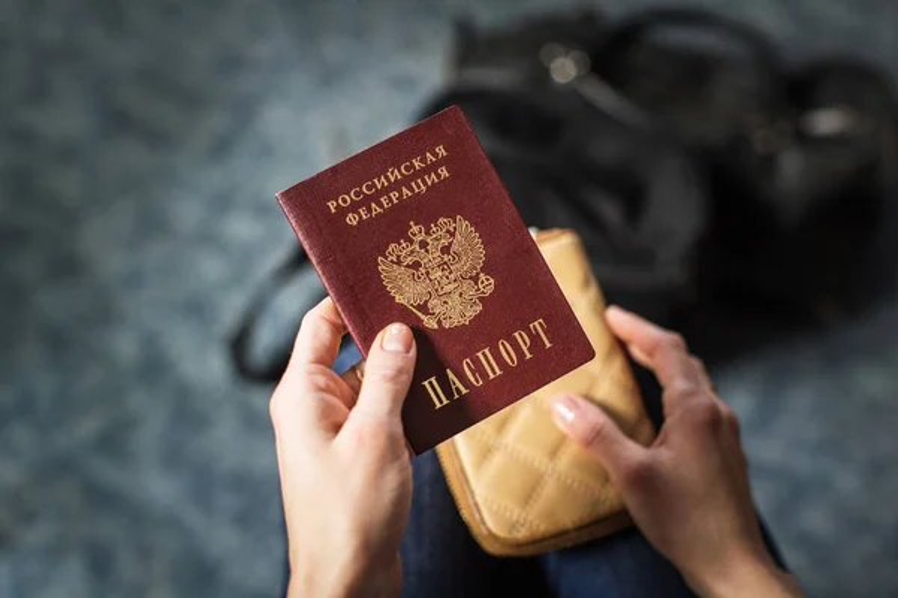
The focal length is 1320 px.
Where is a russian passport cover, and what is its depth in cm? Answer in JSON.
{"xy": [439, 274], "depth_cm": 56.7}
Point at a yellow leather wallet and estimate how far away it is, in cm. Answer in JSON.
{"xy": [530, 449], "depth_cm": 68.8}
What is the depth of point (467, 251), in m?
0.571
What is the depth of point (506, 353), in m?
0.577
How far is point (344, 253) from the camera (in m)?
0.565
